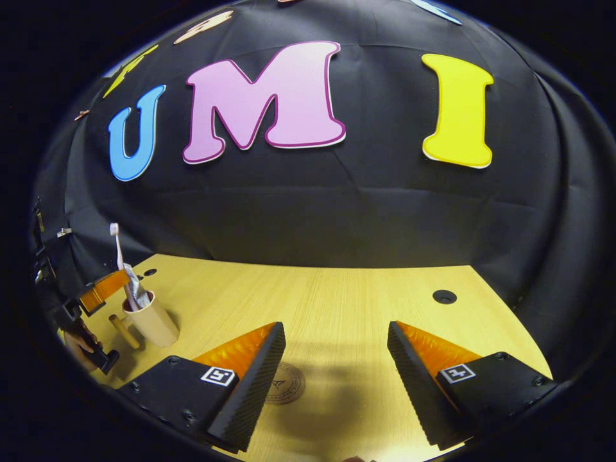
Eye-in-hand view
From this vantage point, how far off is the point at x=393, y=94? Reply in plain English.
In camera coordinates, the point at x=393, y=94 has a depth of 28 cm.
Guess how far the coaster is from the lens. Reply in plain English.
The photo places the coaster at a depth of 21 cm.
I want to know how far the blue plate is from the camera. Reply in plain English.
There isn't a blue plate in this view.
